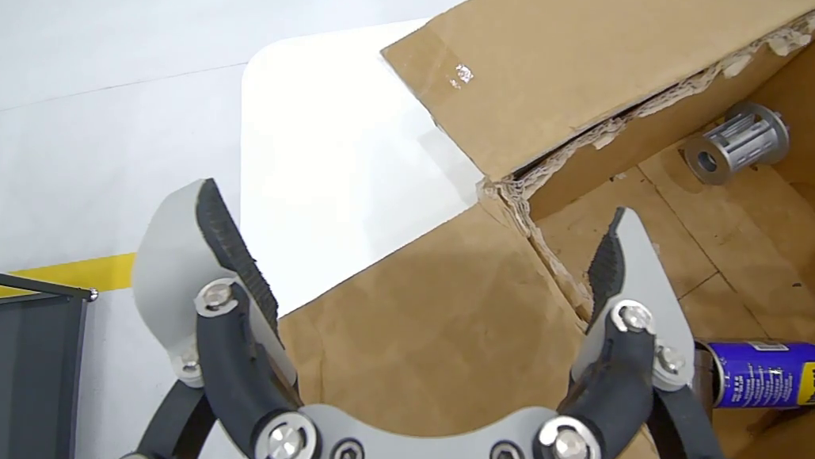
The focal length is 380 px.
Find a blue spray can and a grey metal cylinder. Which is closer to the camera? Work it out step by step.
Blue spray can: pixel (771, 372), depth ≈ 23.1 cm
Grey metal cylinder: pixel (740, 147), depth ≈ 28.9 cm
Compare the depths: 23.1 < 28.9
Closer to the camera: blue spray can
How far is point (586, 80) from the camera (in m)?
0.179
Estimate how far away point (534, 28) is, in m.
0.198
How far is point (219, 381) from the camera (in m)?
0.071
